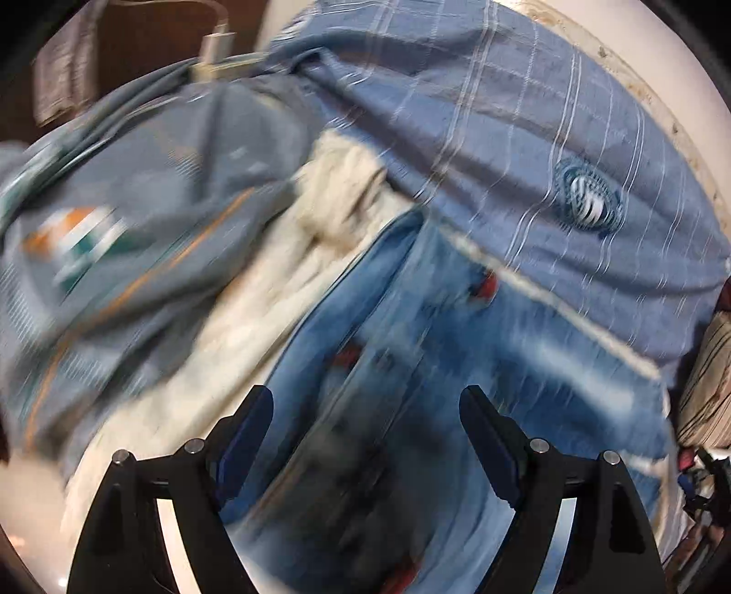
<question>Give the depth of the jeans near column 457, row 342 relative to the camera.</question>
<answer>Approximately 247 mm.</answer>
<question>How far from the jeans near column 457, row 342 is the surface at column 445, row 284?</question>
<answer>Approximately 65 mm.</answer>
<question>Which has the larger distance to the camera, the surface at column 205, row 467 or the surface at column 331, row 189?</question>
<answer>The surface at column 331, row 189.</answer>
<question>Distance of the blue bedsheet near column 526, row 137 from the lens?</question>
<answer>Approximately 328 mm.</answer>
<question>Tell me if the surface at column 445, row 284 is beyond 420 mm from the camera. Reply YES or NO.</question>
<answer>NO.</answer>
